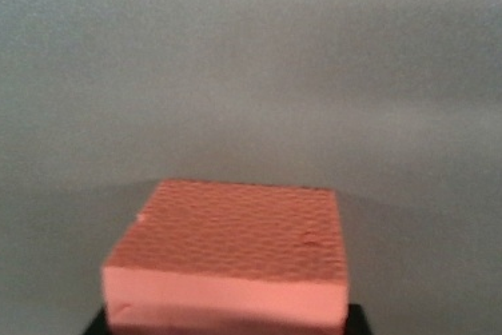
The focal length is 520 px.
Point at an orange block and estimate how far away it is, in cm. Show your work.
Position in the image: (224, 282)
Edge pixels: (108, 320), (343, 320)
Apparent size = 343 - 108 = 235 px
True size ~ 5.9 cm
Distance = focal length * true size / apparent size = 520 * 5.9 / 235 = 13.1 cm
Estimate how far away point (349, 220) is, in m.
0.18
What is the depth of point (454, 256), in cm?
18.4
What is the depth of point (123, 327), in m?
0.13
